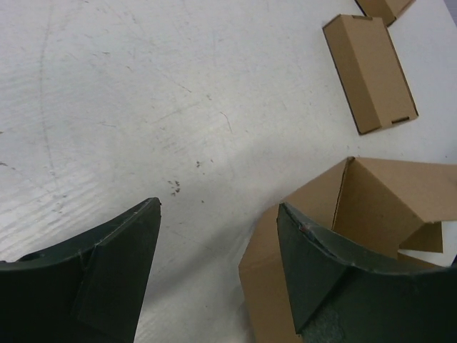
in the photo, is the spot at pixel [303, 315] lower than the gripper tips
Yes.
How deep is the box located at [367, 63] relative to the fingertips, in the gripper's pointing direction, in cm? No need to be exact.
21 centimetres ahead.
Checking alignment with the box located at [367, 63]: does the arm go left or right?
Hmm, right.
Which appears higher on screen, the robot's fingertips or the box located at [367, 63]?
The box located at [367, 63] is higher in the camera image.
